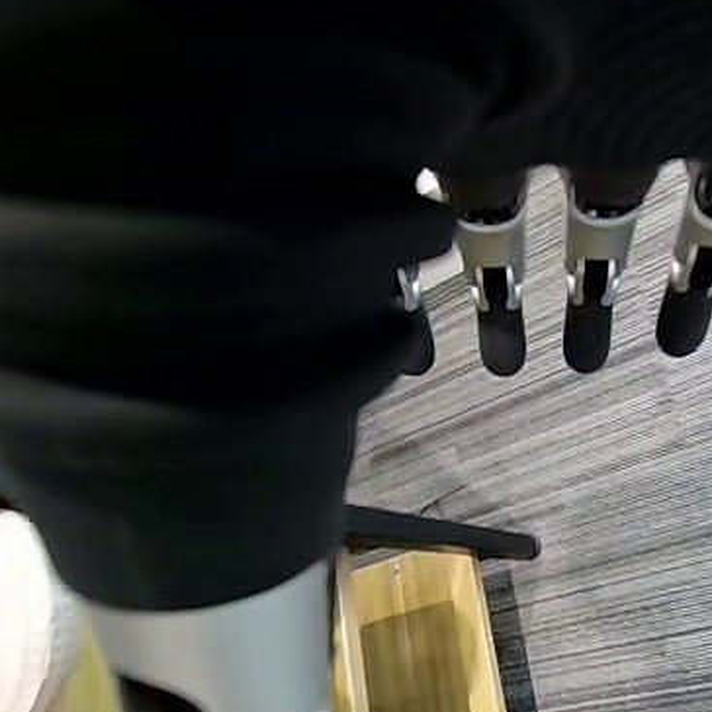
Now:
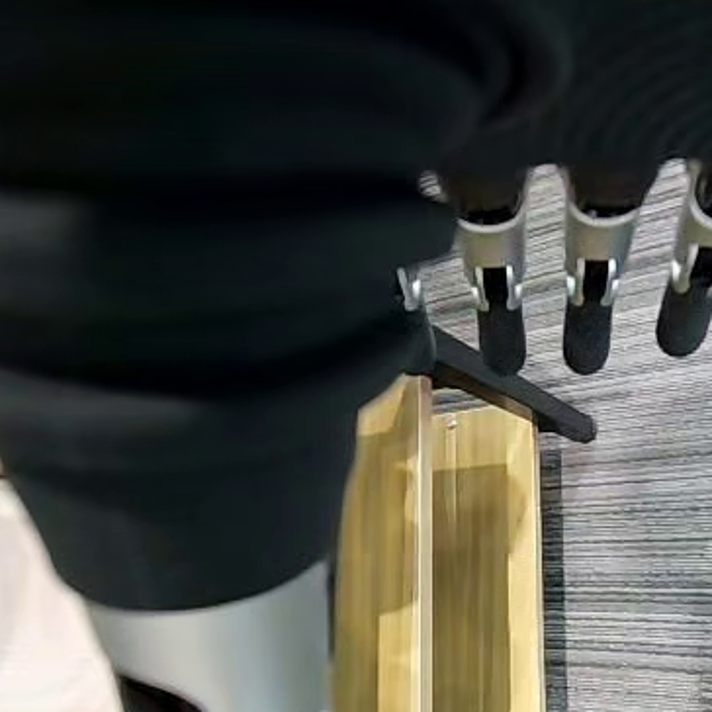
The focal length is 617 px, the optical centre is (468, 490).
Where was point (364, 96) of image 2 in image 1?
on the gripper
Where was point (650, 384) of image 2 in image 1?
[580, 494]
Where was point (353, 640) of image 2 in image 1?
out of view
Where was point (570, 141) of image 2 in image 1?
on the gripper
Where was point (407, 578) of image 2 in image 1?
out of view
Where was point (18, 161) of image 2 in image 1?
on the gripper
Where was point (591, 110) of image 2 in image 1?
on the gripper
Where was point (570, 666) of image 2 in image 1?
out of view
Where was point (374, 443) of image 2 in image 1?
hidden
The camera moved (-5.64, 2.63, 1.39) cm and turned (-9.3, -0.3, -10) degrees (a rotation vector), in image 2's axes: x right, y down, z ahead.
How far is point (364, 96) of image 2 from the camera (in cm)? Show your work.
Same point in image 1: it moves with the camera, so can't triangulate
Estimated depth ≈ 4.7 cm
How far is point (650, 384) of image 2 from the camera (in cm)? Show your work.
Same point in image 1: (580, 494)
Lens distortion: small
Without the rotation = (580, 494) rotated by (9.3, 0.3, 10) degrees = (591, 414)
Disparity in x = 591 - 650 = -59 px
Pixels from centre = 591 - 468 = 123 px
Depth = (focal length · move right - pixels from centre · move ahead) / disparity = (617 · (-5.64) - 123 · 1.39) / (-59) = (-3479.88 - 170.97) / (-59) = -3650.85 / (-59) = 61.9 cm
